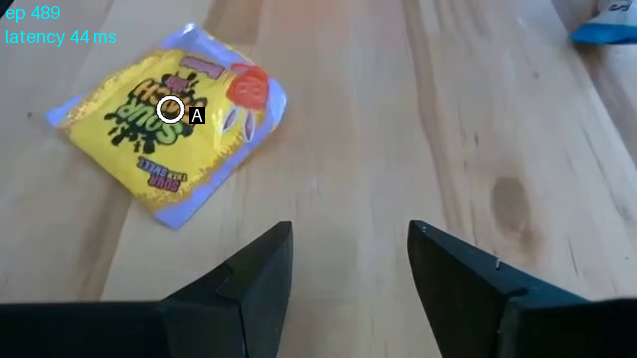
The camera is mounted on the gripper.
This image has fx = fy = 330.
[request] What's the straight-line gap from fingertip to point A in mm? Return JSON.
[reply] {"result_mm": 88}
